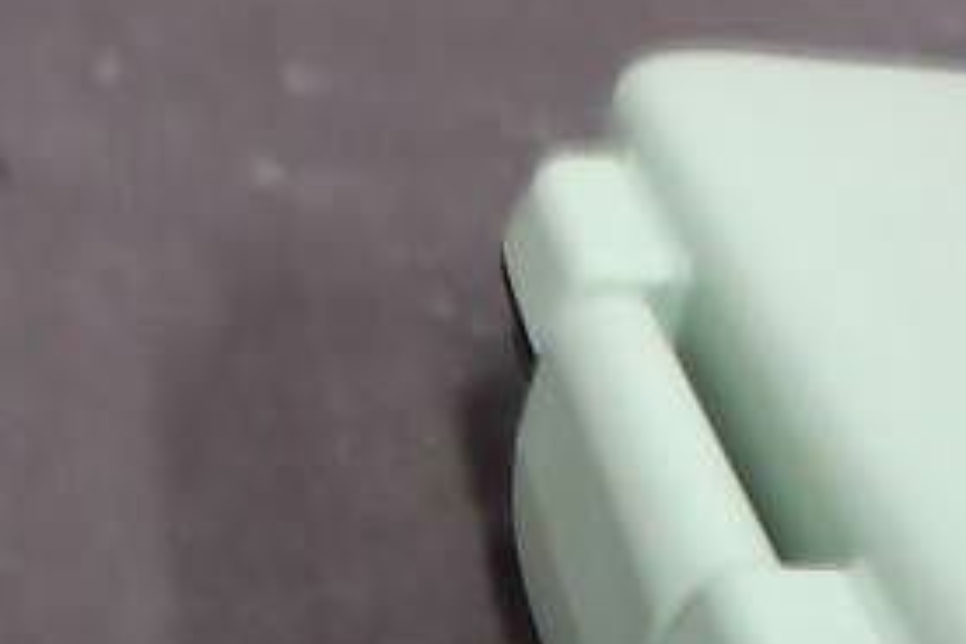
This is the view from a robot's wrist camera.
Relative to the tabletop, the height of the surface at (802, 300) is 0.085 m.
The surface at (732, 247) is 0.084 m above the tabletop.
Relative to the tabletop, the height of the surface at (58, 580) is 0.000 m.
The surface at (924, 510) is 0.085 m above the tabletop.
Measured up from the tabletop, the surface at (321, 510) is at 0.000 m.
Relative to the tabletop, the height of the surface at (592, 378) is 0.070 m.
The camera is 0.208 m above the tabletop.
